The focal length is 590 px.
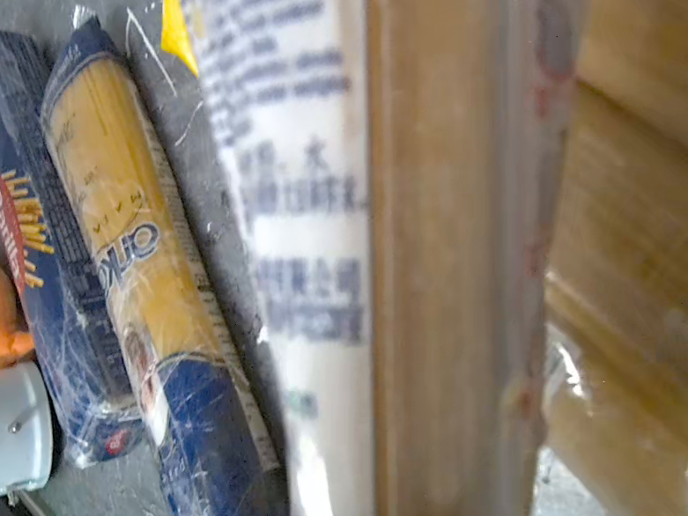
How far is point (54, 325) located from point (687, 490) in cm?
29.9

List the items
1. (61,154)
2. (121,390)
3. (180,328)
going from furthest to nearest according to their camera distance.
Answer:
(61,154) > (121,390) > (180,328)

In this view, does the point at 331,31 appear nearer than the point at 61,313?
Yes

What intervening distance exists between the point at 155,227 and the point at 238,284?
49 millimetres

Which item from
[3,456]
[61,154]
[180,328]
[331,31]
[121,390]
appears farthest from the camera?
[3,456]

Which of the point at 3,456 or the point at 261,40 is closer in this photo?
the point at 261,40

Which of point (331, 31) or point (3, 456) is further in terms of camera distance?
point (3, 456)

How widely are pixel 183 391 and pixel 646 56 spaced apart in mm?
220

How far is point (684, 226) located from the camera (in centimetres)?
12.2

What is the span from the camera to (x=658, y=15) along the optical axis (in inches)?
4.65

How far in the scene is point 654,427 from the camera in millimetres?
128

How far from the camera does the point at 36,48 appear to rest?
418 millimetres

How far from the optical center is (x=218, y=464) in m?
0.25

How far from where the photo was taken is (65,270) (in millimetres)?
332

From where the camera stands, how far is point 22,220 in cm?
35.3

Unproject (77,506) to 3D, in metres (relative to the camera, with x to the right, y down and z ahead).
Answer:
(-0.180, 0.159, 0.444)

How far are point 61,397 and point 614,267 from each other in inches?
11.33

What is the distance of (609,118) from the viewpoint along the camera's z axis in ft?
0.43

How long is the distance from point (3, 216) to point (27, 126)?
5.2cm

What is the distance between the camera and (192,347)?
0.893 feet

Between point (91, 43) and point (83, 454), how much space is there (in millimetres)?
204

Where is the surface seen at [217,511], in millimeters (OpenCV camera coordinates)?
(-48, 92, 247)

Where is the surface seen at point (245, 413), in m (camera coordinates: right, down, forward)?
(-0.040, 0.061, 0.265)
